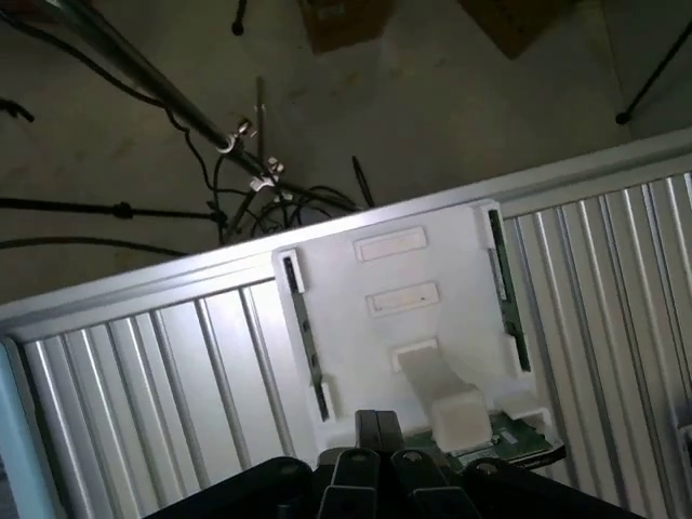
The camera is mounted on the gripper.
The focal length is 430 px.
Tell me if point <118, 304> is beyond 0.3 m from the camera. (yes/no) Yes.
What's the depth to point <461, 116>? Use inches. 47.3 in.
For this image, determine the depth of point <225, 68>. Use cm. 118.9 cm.
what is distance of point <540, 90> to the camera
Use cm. 120.9 cm.
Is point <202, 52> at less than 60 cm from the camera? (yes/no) No.
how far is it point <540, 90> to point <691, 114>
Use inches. 14.3 in.
